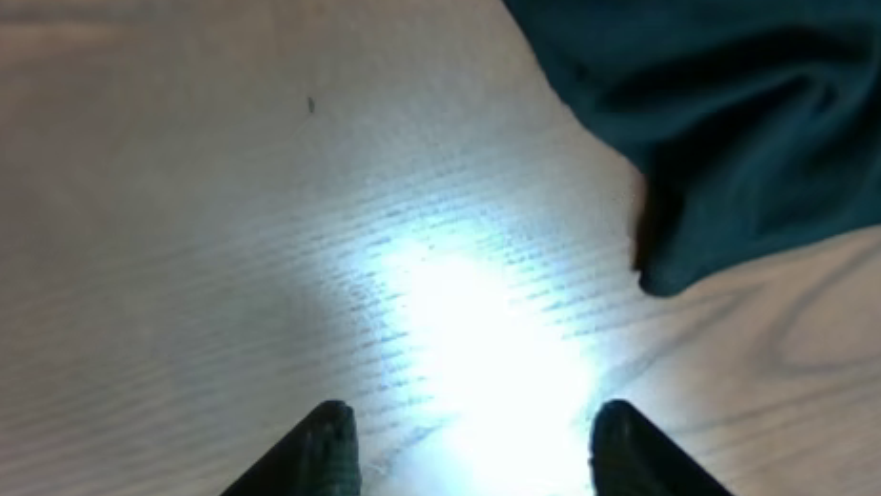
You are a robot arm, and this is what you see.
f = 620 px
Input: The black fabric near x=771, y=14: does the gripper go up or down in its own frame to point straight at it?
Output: up
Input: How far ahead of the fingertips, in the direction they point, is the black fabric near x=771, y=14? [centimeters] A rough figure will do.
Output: 18 centimeters
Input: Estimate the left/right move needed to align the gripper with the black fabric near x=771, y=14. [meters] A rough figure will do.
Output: 0.12 meters to the right
